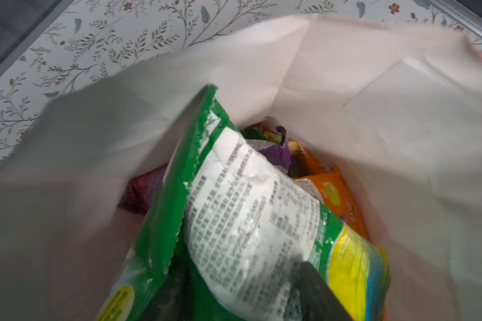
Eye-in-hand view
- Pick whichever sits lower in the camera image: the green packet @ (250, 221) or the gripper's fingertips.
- the gripper's fingertips
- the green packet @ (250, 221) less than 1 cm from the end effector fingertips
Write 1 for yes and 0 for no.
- 0
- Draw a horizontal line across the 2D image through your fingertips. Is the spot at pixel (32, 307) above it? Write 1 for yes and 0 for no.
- 0
